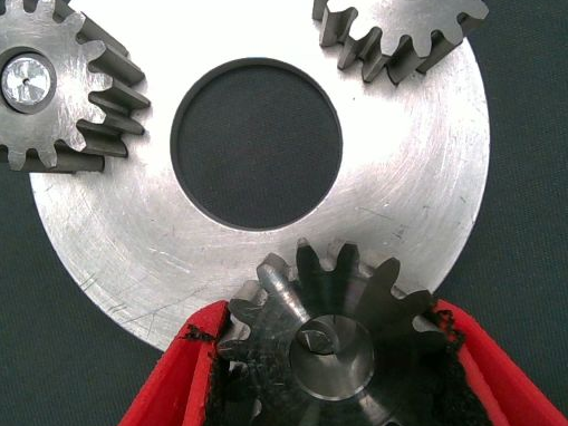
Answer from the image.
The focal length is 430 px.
pixel x=550, y=357 distance from lens = 14 cm
measured distance pixel x=550, y=357 to pixel x=365, y=415 = 10 cm
distance camera to pixel x=537, y=383 = 14 cm
depth difference (pixel x=249, y=172 farther than pixel x=365, y=415) = 6 cm
